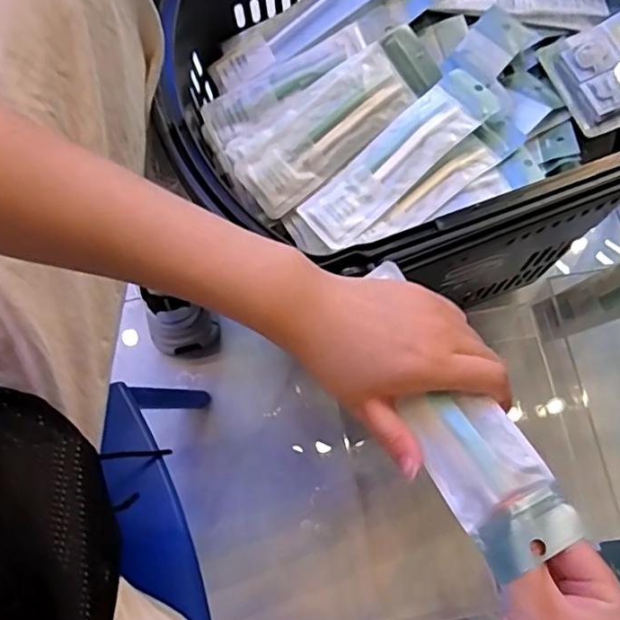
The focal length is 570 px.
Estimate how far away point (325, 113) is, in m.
0.484
